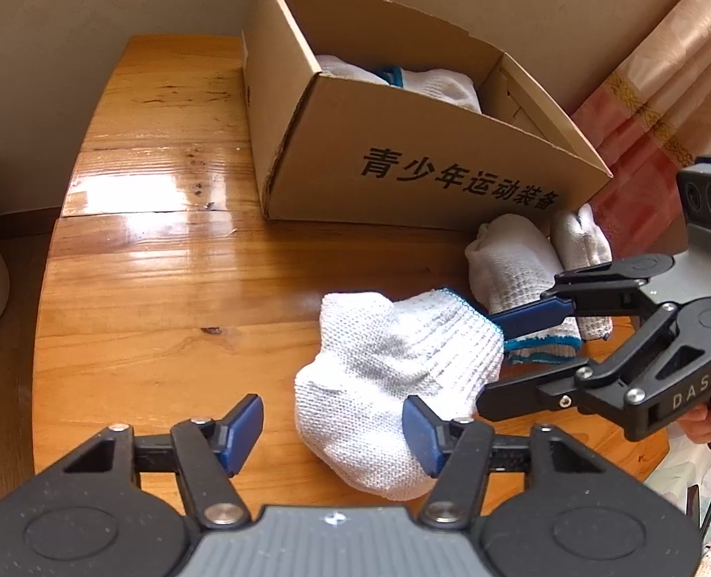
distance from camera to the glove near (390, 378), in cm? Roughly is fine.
Along the camera's viewing axis, the glove near (390, 378) is 15 cm out.

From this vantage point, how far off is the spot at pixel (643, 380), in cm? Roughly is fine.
The picture puts the spot at pixel (643, 380) at a depth of 10 cm.

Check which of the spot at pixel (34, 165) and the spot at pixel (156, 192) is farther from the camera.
In terms of distance to the camera, between the spot at pixel (34, 165) and the spot at pixel (156, 192) the larger belongs to the spot at pixel (34, 165).

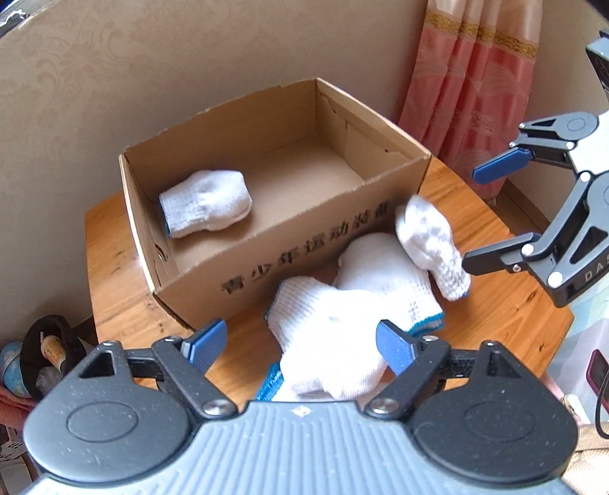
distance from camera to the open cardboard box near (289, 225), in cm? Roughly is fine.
Along the camera's viewing axis, the open cardboard box near (289, 225) is 23 cm out.

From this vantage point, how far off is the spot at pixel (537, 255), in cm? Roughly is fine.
The picture puts the spot at pixel (537, 255) at a depth of 11 cm.

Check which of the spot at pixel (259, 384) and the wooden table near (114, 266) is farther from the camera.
In terms of distance to the camera, between the spot at pixel (259, 384) and the wooden table near (114, 266) the larger belongs to the wooden table near (114, 266).

